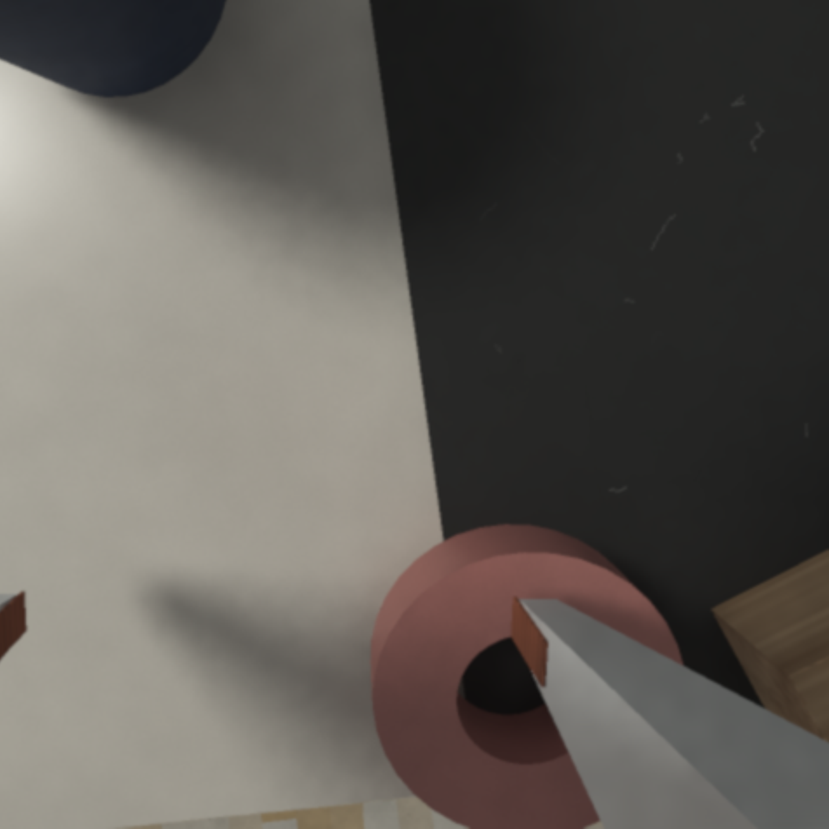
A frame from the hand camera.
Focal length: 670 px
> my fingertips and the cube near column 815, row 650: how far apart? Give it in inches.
4.4in.
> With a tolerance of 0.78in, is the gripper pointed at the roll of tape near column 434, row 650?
No.
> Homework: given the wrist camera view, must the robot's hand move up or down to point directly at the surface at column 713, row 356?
Up.
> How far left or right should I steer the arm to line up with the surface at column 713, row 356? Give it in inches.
Right: 4.0in.
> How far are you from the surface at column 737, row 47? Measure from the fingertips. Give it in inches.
6.2in.
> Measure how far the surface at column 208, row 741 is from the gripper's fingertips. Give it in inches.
2.5in.
